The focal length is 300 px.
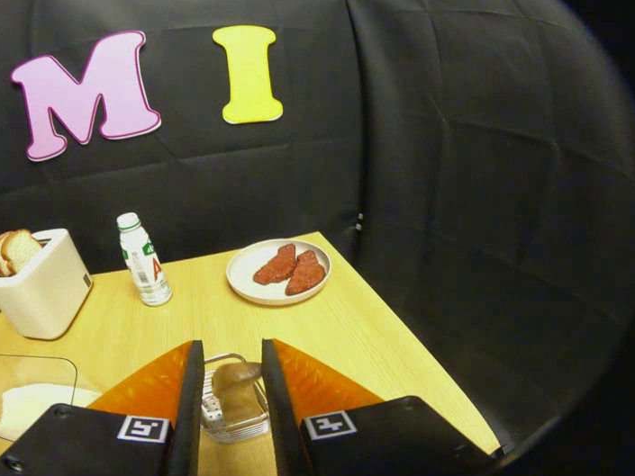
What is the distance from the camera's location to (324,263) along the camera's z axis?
1.851 ft

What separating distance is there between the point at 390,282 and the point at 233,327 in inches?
27.20

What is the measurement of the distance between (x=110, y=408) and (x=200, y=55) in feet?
2.51

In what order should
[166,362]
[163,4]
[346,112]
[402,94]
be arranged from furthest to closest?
[346,112]
[402,94]
[163,4]
[166,362]

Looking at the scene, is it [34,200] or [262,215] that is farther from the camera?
[262,215]

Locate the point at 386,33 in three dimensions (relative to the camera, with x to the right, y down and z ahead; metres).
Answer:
(0.275, -0.661, 0.647)

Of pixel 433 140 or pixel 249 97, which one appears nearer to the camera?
pixel 249 97

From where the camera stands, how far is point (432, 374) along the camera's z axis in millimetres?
334

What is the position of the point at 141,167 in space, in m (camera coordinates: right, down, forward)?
(-0.411, -0.191, 0.574)

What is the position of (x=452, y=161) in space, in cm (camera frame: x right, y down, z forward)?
(38.8, -21.8, 71.1)

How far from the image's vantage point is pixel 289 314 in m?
0.46

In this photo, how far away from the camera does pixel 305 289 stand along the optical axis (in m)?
0.49

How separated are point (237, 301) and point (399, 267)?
0.63 m

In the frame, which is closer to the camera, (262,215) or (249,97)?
(249,97)

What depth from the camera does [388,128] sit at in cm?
79.1

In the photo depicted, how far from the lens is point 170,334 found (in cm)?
40.6

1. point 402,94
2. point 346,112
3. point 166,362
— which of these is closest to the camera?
point 166,362

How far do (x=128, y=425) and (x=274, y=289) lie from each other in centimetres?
46.3

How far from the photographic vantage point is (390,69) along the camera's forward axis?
707 millimetres

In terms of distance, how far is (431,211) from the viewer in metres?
0.81

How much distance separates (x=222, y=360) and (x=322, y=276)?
0.24 metres

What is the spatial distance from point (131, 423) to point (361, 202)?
970 millimetres

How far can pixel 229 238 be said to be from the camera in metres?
0.78
